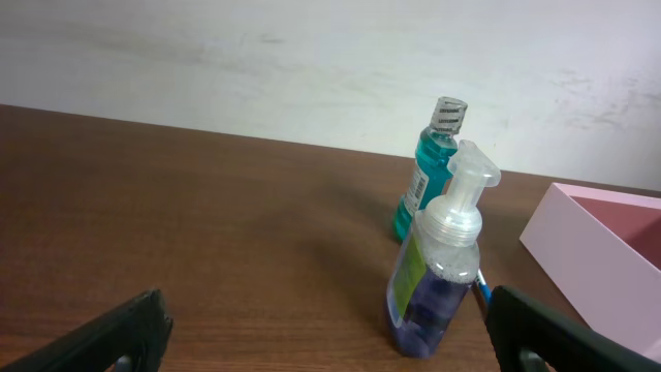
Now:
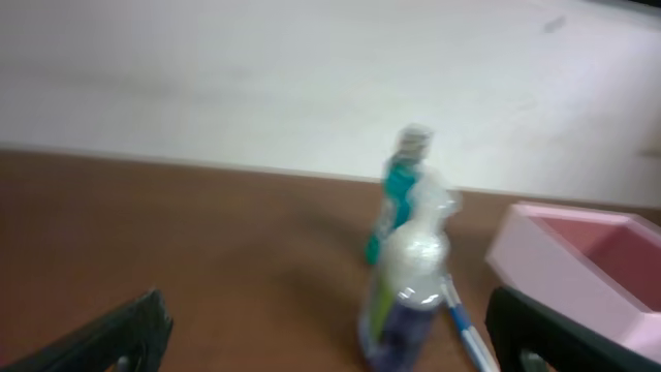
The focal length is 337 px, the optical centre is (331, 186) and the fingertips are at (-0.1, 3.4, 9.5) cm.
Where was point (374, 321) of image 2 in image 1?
[402, 294]
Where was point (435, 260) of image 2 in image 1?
[471, 234]
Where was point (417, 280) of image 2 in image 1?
[453, 253]
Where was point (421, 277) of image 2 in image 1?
[458, 250]
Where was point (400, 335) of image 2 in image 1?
[427, 310]
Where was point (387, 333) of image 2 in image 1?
[414, 307]
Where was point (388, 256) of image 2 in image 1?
[421, 228]
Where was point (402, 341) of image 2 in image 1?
[431, 315]
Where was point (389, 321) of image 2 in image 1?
[417, 296]
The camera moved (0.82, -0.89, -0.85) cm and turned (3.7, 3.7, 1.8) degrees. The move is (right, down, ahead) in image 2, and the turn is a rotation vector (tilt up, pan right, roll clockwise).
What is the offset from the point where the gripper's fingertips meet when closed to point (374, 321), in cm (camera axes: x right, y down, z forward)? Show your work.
Same point in image 1: (402, 294)
Lens distortion: small
Without the rotation = (402, 294) rotated by (-3.7, -3.7, -1.8) degrees = (385, 315)
Disparity in x = 385 - 374 = 11 px
Pixels from centre = 385 - 331 = 54 px
Depth = (focal length · move right - pixels from centre · move ahead) / disparity = (337 · 0.82 - 54 · (-0.85)) / 11 = (276.34 - (-45.9)) / 11 = 322.24 / 11 = 29.3 cm
Right of the camera = (x - centre x) · depth / focal length = (374 - 331) · 29.3 / 337 = 3.7 cm
Down from the camera = (y - centre y) · depth / focal length = (321 - 186) · 29.3 / 337 = 11.7 cm
Offset = (right, down, depth) - fingertips = (3.7, 11.7, 29.3) - (-0.1, 3.4, 9.5) = (3.8, 8.3, 19.8) cm
If I closed now, would that point be between the fingertips? no
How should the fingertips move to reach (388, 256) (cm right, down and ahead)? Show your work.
Same point in image 1: (421, 228)
Lens distortion: small
Without the rotation = (421, 228) rotated by (-3.7, -3.7, -1.8) degrees = (400, 247)
Disparity in x = 400 - 388 = 12 px
Pixels from centre = 400 - 331 = 69 px
Depth = (focal length · move right - pixels from centre · move ahead) / disparity = (337 · 0.82 - 69 · (-0.85)) / 12 = (276.34 - (-58.65)) / 12 = 334.99 / 12 = 27.9 cm
Right of the camera = (x - centre x) · depth / focal length = (388 - 331) · 27.9 / 337 = 4.7 cm
Down from the camera = (y - centre y) · depth / focal length = (256 - 186) · 27.9 / 337 = 5.8 cm
Offset = (right, down, depth) - fingertips = (4.7, 5.8, 27.9) - (-0.1, 3.4, 9.5) = (4.8, 2.4, 18.4) cm
If I closed now, would that point be between the fingertips? no
